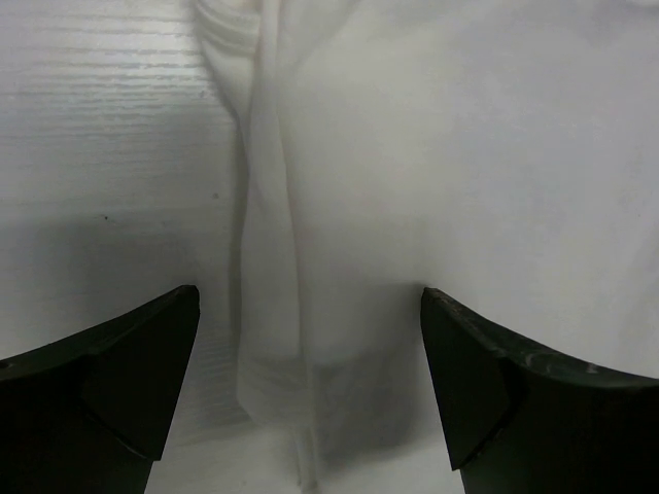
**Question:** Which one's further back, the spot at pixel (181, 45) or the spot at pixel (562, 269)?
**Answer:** spot at pixel (562, 269)

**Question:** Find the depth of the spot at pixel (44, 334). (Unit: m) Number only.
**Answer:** 0.143

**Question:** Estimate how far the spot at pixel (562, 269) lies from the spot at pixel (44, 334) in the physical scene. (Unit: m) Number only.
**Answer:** 0.212

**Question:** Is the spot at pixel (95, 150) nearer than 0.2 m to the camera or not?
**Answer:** Yes

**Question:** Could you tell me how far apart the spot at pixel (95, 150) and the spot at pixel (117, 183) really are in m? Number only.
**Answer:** 0.012

